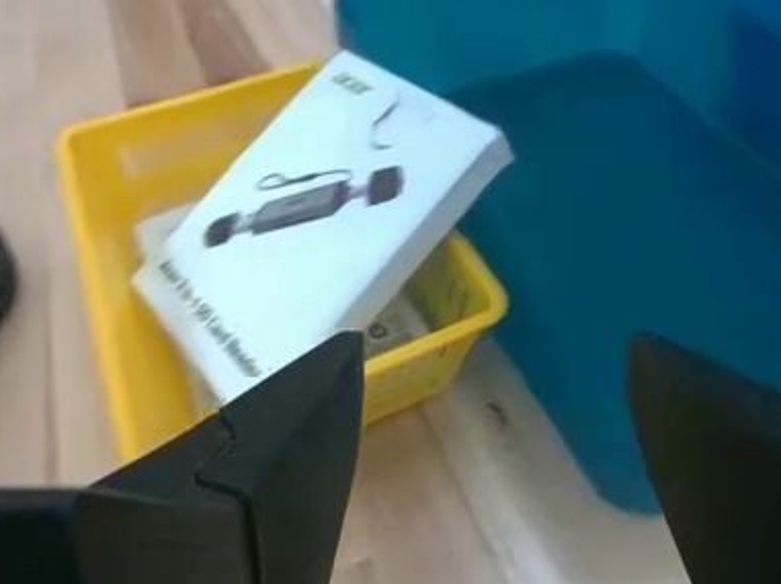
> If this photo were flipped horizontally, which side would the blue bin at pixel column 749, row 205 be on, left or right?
left
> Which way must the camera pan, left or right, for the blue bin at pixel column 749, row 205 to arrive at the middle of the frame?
right
